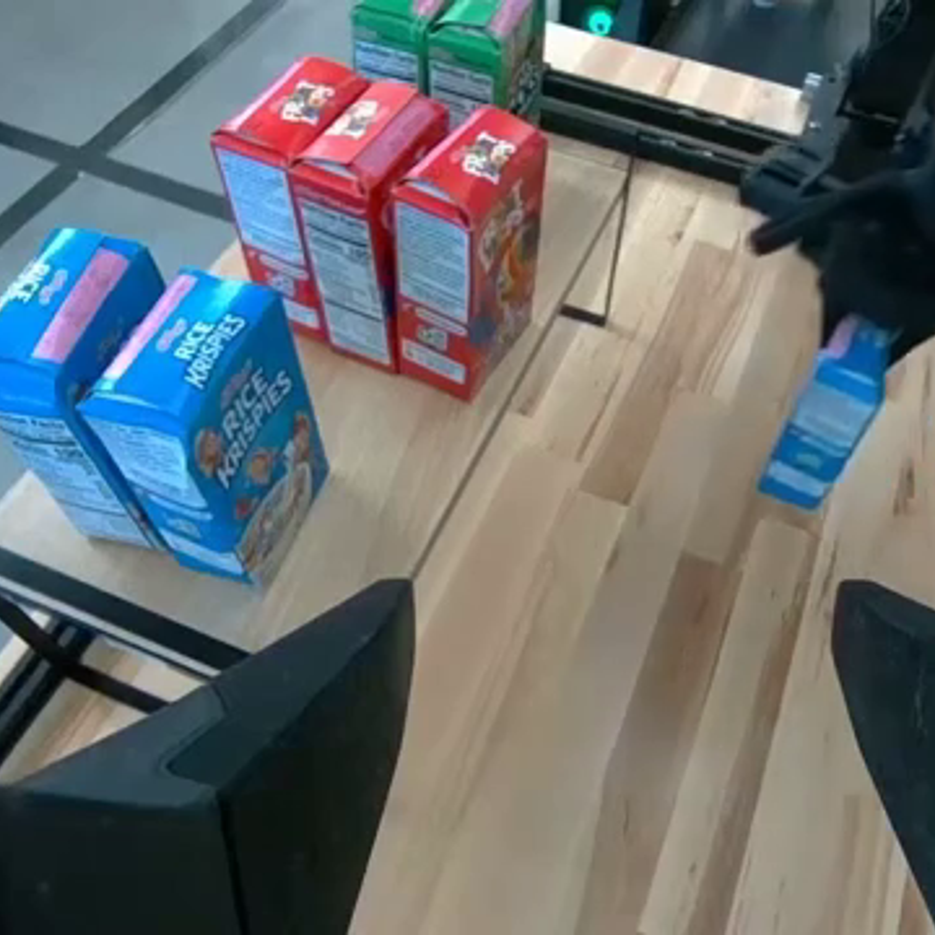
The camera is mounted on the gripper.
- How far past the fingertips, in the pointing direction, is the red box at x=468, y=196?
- 27.2 cm
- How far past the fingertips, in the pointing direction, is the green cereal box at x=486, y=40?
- 37.7 cm
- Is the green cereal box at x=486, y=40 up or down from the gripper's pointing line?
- Up
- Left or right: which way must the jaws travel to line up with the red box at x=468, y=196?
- Left
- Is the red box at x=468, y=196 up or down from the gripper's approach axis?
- Up
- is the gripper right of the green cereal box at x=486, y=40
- Yep
